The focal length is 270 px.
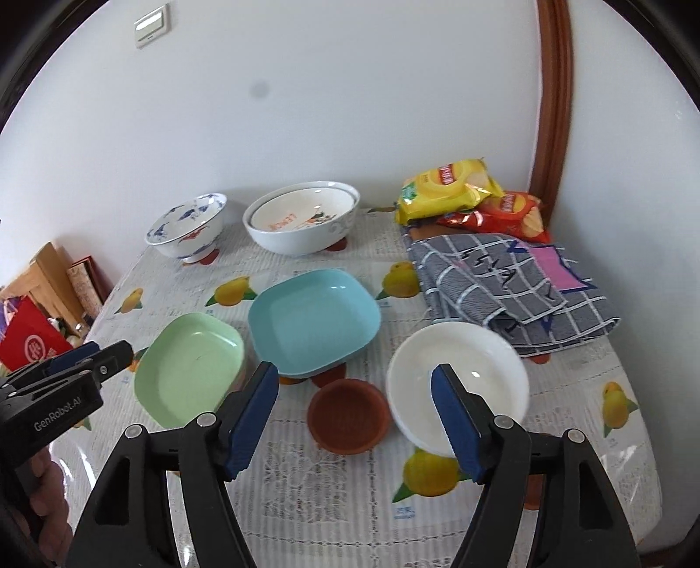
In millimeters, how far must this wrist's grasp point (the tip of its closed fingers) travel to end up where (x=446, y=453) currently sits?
102

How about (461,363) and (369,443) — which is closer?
(369,443)

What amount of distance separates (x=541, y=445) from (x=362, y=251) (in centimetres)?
38.6

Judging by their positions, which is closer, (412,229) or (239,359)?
(239,359)

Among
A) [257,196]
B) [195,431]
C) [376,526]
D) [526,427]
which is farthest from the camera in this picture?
[257,196]

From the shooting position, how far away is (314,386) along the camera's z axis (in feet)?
0.873

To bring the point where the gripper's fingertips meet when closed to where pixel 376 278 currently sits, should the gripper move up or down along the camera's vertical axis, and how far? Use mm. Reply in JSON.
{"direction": "up", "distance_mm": 64}

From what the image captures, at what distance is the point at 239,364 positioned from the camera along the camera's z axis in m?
0.249

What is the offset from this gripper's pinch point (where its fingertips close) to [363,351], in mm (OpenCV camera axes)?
(7, 22, 162)

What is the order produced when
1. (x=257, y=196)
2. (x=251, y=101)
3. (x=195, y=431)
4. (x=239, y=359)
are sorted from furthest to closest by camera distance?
(x=257, y=196) → (x=251, y=101) → (x=239, y=359) → (x=195, y=431)

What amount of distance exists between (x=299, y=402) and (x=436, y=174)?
40.8 centimetres

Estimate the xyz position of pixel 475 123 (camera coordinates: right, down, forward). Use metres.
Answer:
(0.245, -0.357, 0.425)

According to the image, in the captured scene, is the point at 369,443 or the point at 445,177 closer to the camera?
the point at 369,443

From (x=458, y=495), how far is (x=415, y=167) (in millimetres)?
545

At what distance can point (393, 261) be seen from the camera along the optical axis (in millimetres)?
395

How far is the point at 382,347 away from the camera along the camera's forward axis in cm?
29.4

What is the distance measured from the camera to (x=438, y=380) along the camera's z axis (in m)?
0.104

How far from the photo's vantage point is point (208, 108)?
1.217ft

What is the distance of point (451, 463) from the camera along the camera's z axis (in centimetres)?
19.7

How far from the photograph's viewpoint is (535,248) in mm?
336

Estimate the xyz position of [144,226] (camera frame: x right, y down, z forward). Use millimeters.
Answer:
(-542, -183, 519)

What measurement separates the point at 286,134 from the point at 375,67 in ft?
0.705

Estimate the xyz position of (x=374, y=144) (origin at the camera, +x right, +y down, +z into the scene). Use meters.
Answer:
(0.036, -0.300, 0.463)

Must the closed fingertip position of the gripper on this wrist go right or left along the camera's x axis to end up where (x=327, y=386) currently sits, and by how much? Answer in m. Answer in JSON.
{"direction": "left", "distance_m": 0.027}

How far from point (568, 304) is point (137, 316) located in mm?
661

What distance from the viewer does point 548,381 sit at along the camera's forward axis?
236 millimetres

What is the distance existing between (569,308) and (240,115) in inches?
24.83
